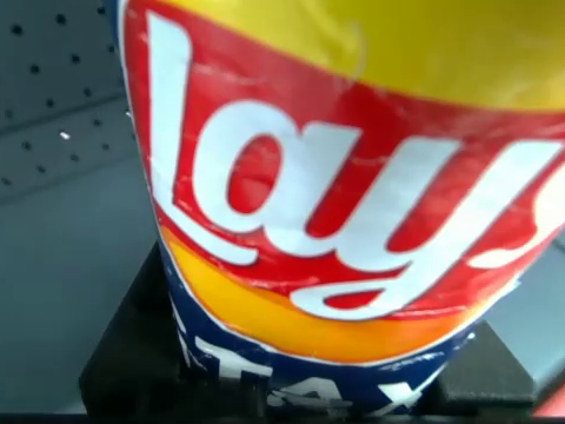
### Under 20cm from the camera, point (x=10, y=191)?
No.

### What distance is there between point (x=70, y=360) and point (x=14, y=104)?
~15.7cm.

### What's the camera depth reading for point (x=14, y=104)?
~22.3cm.

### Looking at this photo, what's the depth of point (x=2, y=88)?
~21.4cm.

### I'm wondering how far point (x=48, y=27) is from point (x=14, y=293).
~15.7cm.

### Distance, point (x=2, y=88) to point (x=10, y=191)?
~7.6cm.

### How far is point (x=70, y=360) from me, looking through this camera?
~19.8cm.

